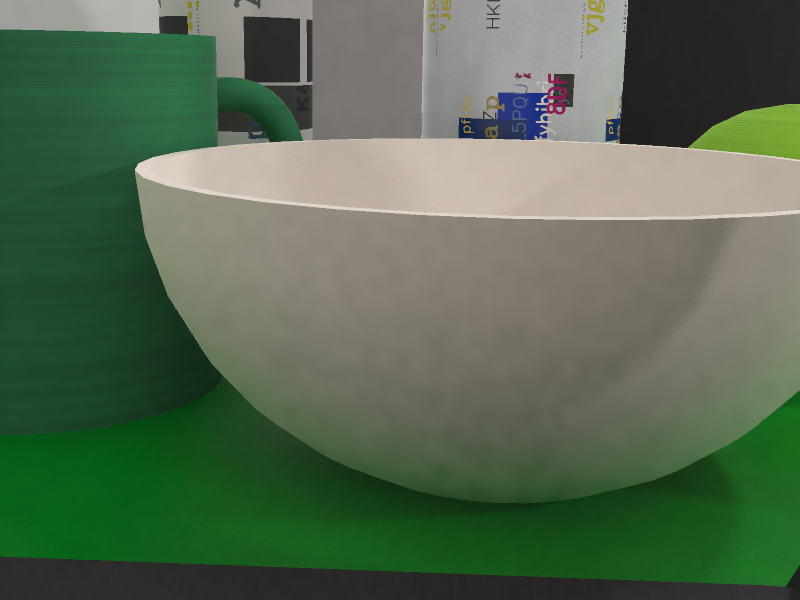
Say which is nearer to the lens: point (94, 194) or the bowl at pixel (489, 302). the bowl at pixel (489, 302)
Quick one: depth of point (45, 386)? 24.9 cm
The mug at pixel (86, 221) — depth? 24.4 cm
